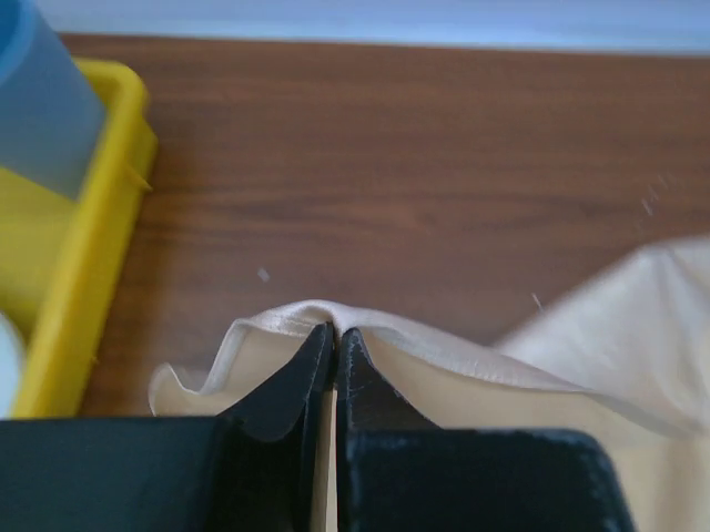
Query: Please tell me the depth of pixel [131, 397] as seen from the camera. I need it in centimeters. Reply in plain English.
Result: Seen from the camera, pixel [131, 397] lies at a depth of 27.6 centimetres.
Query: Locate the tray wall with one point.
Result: [100, 222]
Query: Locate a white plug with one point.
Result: I don't see a white plug.
